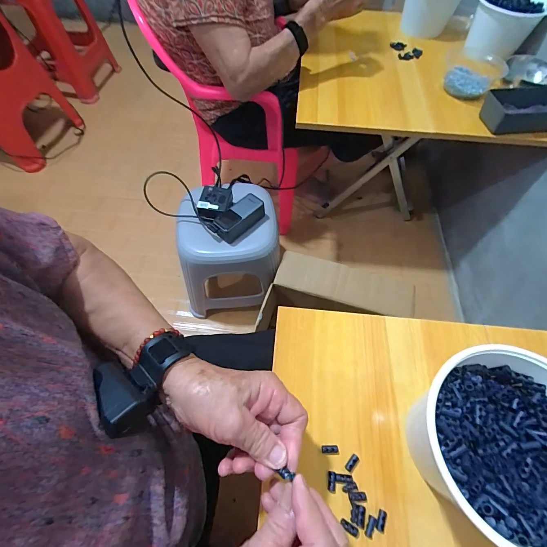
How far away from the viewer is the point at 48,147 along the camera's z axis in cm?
137.9

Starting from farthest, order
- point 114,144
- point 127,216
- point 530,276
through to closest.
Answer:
point 114,144, point 127,216, point 530,276

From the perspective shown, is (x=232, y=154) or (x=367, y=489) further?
(x=232, y=154)

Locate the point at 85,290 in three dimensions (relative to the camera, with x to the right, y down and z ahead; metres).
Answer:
(-0.192, 0.017, 0.305)

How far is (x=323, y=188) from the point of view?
3.841ft

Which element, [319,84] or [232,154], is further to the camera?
[232,154]

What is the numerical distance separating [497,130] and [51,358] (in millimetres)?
860

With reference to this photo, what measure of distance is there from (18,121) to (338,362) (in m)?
1.567

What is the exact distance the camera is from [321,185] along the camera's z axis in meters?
1.162

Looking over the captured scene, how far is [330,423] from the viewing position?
363mm

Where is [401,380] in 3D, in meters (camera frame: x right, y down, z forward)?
(0.169, 0.141, 0.393)

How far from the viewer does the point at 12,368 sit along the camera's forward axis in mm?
209

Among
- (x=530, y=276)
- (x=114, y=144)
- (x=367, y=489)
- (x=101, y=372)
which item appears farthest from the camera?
(x=114, y=144)

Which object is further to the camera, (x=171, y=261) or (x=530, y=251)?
(x=171, y=261)

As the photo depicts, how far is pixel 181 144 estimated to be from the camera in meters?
1.381

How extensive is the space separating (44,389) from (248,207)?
0.582m

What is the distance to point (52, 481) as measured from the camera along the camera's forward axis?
21.7 centimetres

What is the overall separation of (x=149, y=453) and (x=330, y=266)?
22.96 inches

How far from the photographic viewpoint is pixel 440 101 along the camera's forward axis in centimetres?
76.3

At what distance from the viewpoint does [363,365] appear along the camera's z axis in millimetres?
397

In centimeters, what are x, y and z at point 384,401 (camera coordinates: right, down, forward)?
(14.1, 16.3, 37.9)

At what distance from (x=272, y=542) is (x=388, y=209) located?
1.156m

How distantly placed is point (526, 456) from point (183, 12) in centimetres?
88.0
